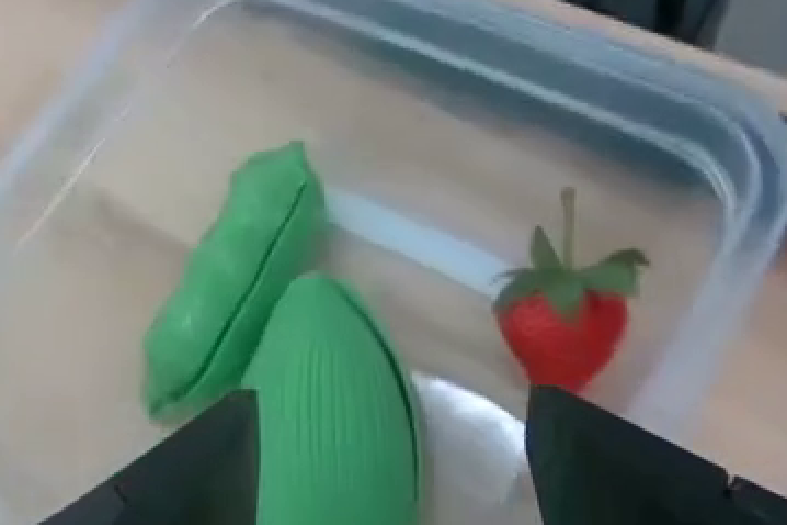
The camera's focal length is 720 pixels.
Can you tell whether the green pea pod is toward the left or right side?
Left.
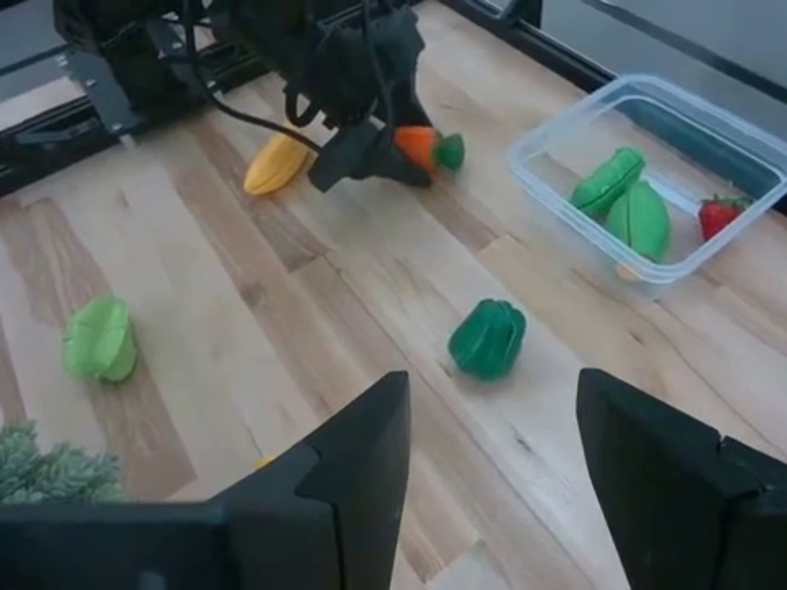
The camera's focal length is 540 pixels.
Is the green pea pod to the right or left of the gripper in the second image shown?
Right.
